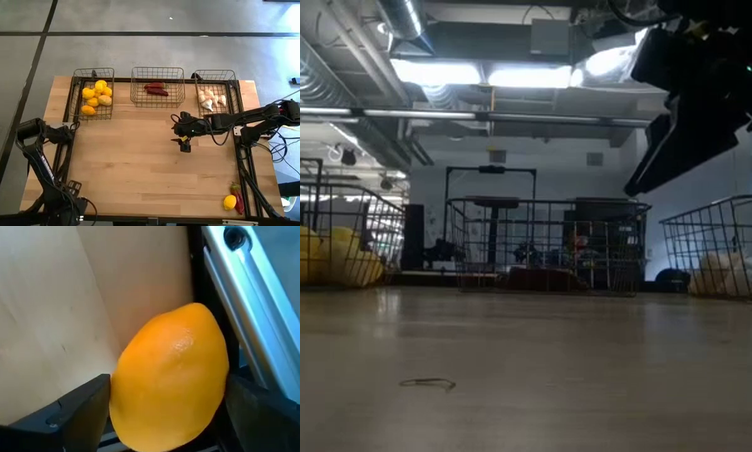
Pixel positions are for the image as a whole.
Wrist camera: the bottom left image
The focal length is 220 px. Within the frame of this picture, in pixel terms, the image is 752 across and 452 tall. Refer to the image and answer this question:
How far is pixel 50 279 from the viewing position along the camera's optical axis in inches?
4.11

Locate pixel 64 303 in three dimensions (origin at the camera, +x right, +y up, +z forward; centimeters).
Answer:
(-4.4, 1.8, 11.1)

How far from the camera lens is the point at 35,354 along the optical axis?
122 millimetres

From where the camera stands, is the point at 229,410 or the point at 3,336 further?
the point at 3,336

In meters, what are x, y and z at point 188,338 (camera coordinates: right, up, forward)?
(0.016, 0.000, 0.094)

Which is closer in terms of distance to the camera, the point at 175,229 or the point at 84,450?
the point at 84,450

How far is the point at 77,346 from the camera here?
0.125m

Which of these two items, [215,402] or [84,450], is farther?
[215,402]

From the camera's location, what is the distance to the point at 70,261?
4.04 inches

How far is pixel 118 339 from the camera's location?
5.03 inches

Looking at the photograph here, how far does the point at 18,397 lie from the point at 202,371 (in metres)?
0.118

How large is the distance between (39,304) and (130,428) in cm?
7.6

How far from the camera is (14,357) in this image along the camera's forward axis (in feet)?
0.395

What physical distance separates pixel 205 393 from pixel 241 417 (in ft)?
0.069

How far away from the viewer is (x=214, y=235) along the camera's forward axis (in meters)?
0.092

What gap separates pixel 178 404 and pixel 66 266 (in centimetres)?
8.1

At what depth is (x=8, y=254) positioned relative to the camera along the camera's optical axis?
9.6 cm
